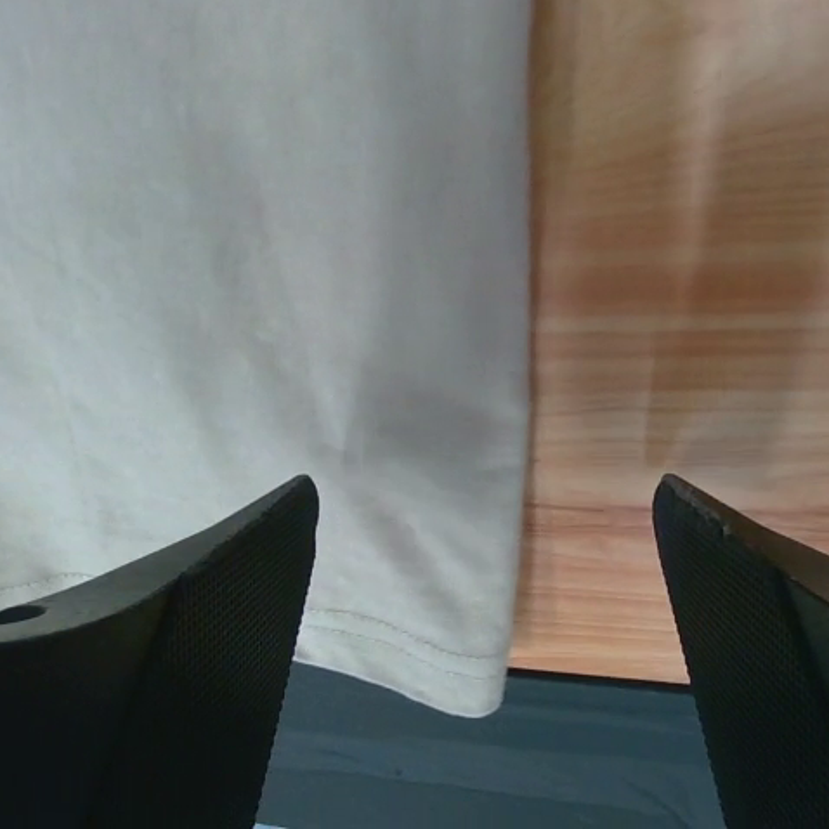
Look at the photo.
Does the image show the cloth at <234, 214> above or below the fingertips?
above
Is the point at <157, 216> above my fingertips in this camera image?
yes
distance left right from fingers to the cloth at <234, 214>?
5.2 cm left
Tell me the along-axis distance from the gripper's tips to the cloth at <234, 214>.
3.9 cm
